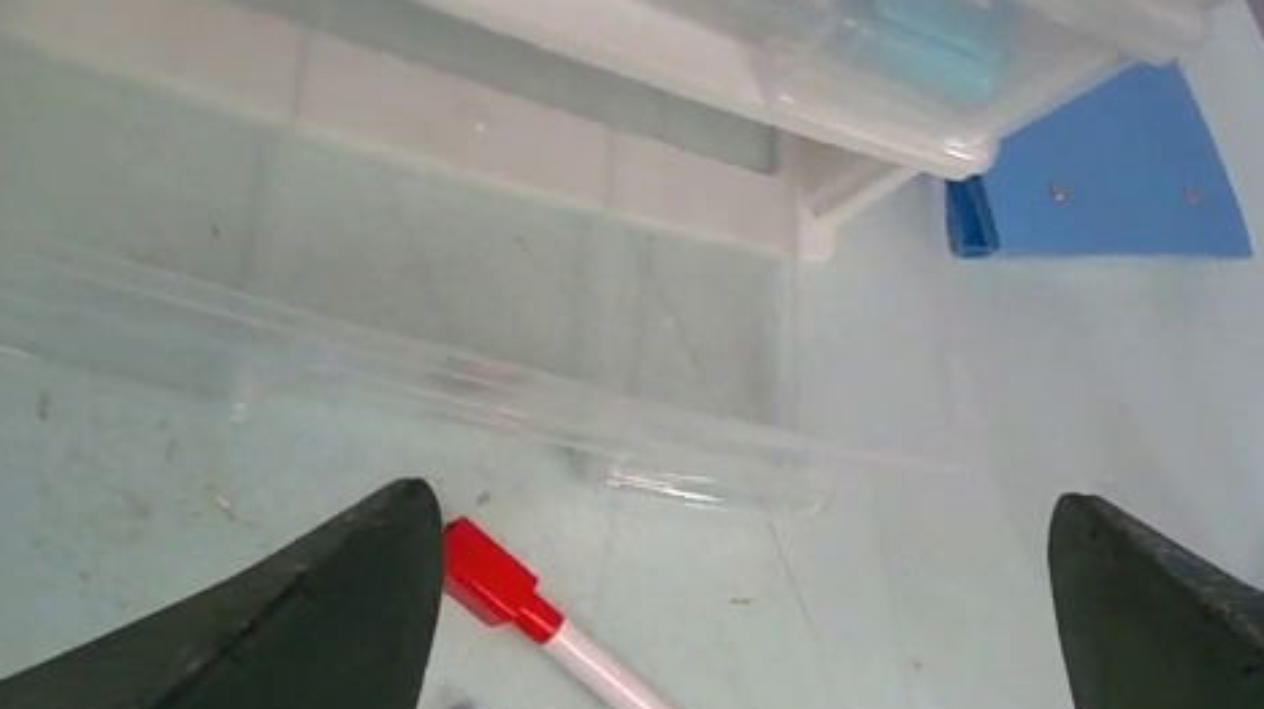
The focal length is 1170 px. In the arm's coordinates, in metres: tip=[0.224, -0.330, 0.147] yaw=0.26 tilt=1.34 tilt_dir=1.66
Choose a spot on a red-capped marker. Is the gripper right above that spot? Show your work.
Red-capped marker: at (491, 583)
Spot straight below the gripper: (387, 671)
Offset right in the image ≈ 0.018 m
Offset up in the image ≈ 0.020 m
Image right, in the arm's axes = (cos(yaw), sin(yaw)) = (cos(0.26), sin(0.26)) = (0.966, 0.257)
Image up, in the arm's axes = (-sin(yaw), cos(yaw)) = (-0.257, 0.966)
Move = offset right × image right + offset up × image up = 0.018 × (0.966, 0.257) + 0.020 × (-0.257, 0.966) = (0.012, 0.024) m
Target = tip + move = (0.224, -0.330) + (0.012, 0.024) = (0.236, -0.306) m
Length of the move = √(0.012² + 0.024²) = 0.027 m
Lined up (within 0.02 m)? 0.027 ≥ 0.02, so no
